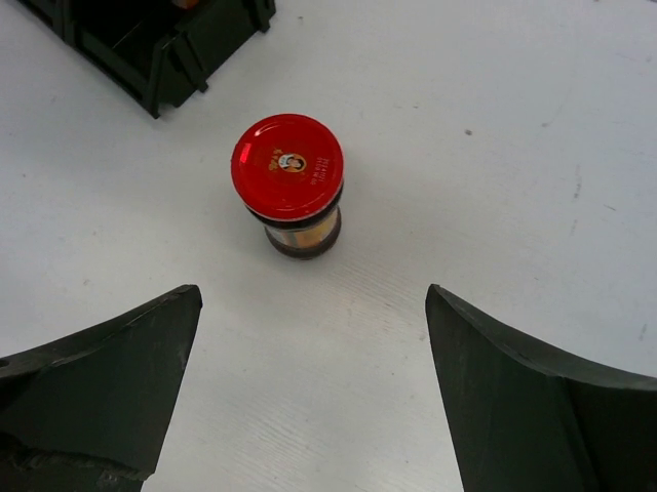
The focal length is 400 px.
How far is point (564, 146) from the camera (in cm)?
37.5
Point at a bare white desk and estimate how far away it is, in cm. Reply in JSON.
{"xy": [534, 134], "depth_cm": 37.8}
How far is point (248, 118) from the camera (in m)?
0.39
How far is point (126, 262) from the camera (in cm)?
35.7
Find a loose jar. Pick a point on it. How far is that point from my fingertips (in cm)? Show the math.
Where the fingertips would meet: at (311, 296), depth ≈ 14.9 cm
Loose jar: at (287, 185), depth ≈ 22.9 cm
Forward = object depth - fingertip depth = 22.9 - 14.9 = 8.0 cm
Right of the fingertips ≈ -1.7 cm
Down from the fingertips ≈ -5.5 cm
Distance = √(forward² + right² + down²) = √(8.0² + (-1.7)² + (-5.5)²) = 9.9 cm
